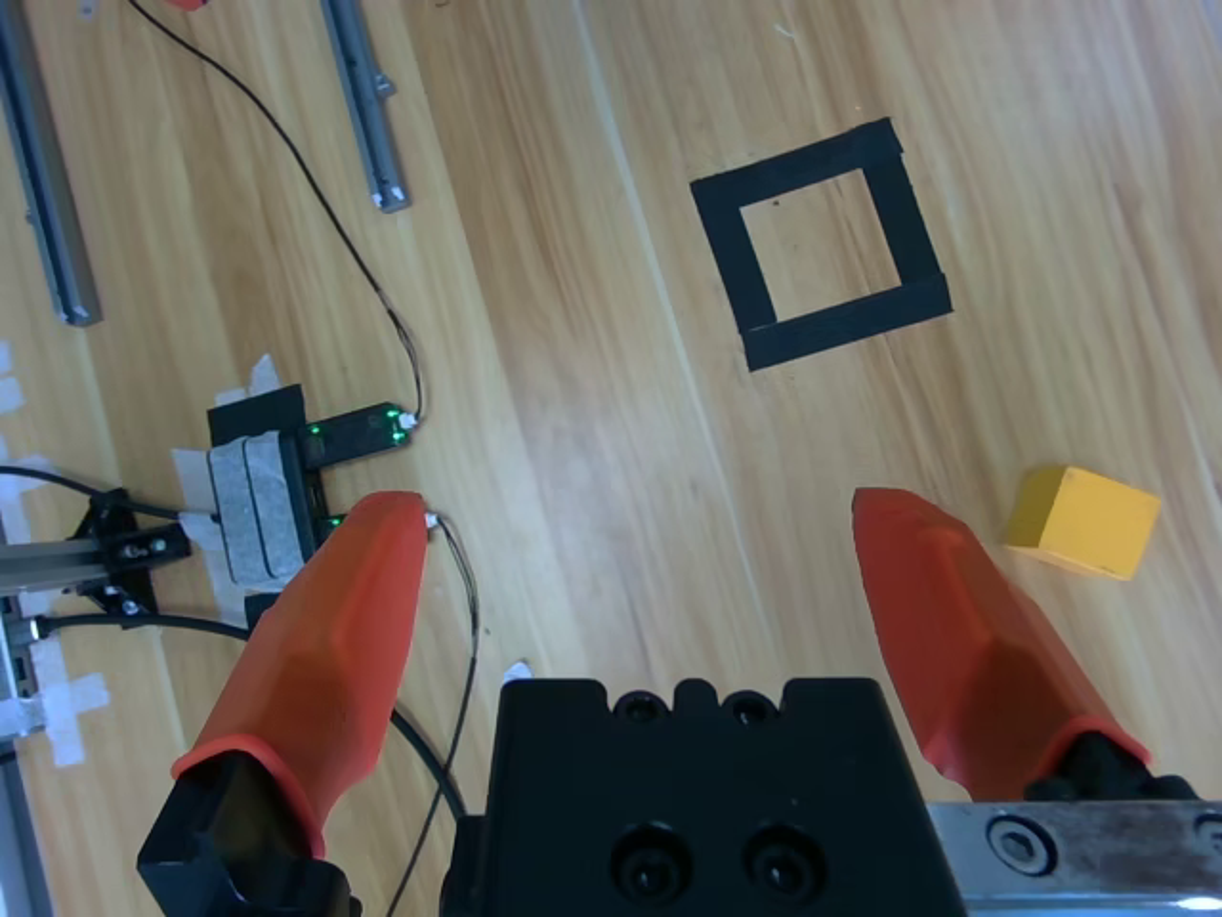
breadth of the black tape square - 100 millimetres
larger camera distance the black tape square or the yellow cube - The black tape square
